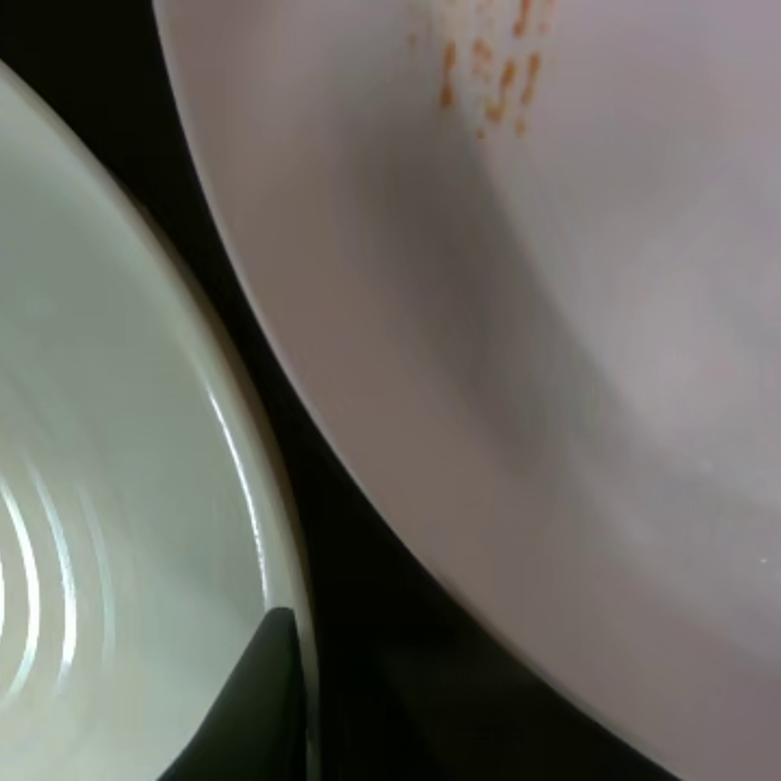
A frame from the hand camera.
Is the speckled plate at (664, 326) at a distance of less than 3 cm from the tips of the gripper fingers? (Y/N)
N
